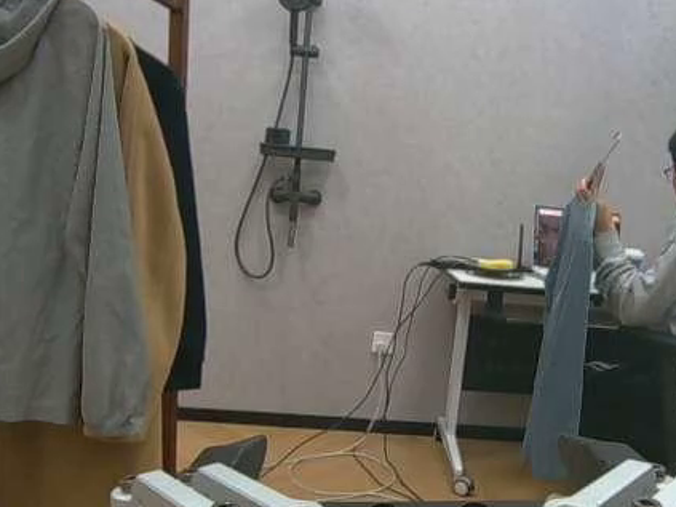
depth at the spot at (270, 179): 249 cm
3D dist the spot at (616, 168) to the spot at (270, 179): 135 cm
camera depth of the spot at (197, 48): 243 cm
